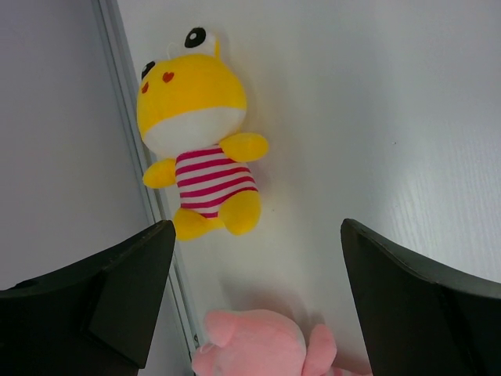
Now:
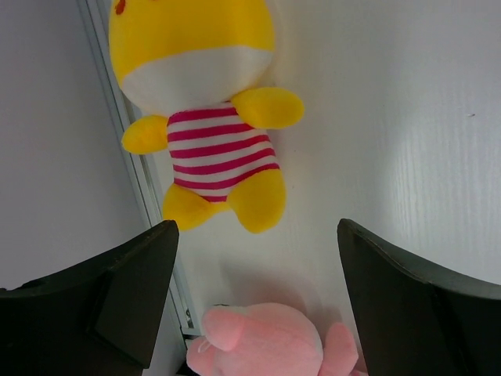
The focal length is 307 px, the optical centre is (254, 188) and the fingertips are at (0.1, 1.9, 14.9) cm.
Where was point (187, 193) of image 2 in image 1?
[189, 212]
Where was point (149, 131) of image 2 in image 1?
[162, 170]
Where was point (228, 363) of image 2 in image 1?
[224, 357]
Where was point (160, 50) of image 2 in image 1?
[169, 112]
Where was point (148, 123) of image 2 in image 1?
[161, 164]
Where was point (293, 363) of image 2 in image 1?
[277, 352]
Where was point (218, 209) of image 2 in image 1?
[213, 225]
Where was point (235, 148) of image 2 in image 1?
[221, 175]
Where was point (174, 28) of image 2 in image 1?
[178, 98]
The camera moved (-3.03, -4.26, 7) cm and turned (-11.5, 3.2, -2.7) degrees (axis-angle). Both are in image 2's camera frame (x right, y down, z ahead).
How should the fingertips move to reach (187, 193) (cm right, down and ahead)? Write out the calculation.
In image 1: (189, 212)
Lens distortion: small
Corrected for the turn = (189, 212) rotated by (11.5, -3.2, 2.7) degrees = (171, 146)
Shift in y = 146 - 193 = -47 px
Pixels from centre = 146 - 188 = -42 px
Depth = (focal length * move down - pixels from centre * move ahead) / shift = (307 * (-4.26) - (-42) * 7) / (-47) = (-1307.82 - (-294)) / (-47) = -1013.82 / (-47) = 21.6 cm
Right of the camera = (x - centre x) * depth / focal length = (187 - 254) * 21.6 / 307 = -4.7 cm
Down from the camera = (y - centre y) * depth / focal length = (193 - 188) * 21.6 / 307 = 0.4 cm
Offset = (right, down, depth) - fingertips = (-4.7, 0.4, 21.6) - (0.1, 1.9, 14.9) = (-4.8, -1.5, 6.7) cm
Between the fingers? no
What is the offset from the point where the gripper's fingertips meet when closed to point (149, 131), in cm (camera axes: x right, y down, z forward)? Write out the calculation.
In image 1: (162, 170)
Lens distortion: small
Corrected for the turn = (162, 170) rotated by (11.5, -3.2, 2.7) degrees = (142, 101)
Shift in y = 101 - 131 = -30 px
Pixels from centre = 101 - 188 = -87 px
Depth = (focal length * move down - pixels from centre * move ahead) / shift = (307 * (-4.26) - (-87) * 7) / (-30) = (-1307.82 - (-609)) / (-30) = -698.82 / (-30) = 23.3 cm
Right of the camera = (x - centre x) * depth / focal length = (149 - 254) * 23.3 / 307 = -8.0 cm
Down from the camera = (y - centre y) * depth / focal length = (131 - 188) * 23.3 / 307 = -4.3 cm
Offset = (right, down, depth) - fingertips = (-8.0, -4.3, 23.3) - (0.1, 1.9, 14.9) = (-8.1, -6.2, 8.4) cm
Between the fingers? no
